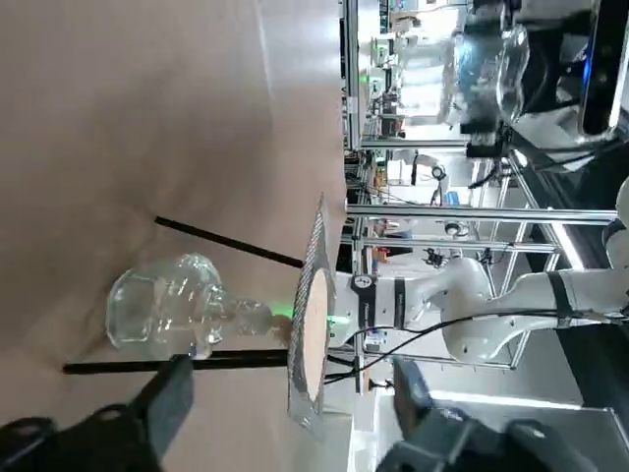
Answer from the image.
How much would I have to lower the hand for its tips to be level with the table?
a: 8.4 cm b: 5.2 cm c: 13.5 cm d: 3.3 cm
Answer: c
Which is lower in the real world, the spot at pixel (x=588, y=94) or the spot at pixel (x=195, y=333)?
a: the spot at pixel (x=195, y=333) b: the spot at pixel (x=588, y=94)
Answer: a
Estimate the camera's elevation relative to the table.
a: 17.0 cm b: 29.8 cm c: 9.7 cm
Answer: a
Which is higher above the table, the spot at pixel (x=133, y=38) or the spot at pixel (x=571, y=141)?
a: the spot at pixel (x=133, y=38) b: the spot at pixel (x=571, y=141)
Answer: b
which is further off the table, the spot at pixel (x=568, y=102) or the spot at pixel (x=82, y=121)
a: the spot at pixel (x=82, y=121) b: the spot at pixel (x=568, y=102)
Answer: b
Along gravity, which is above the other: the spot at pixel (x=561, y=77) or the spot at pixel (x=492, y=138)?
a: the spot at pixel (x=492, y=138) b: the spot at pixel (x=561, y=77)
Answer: b
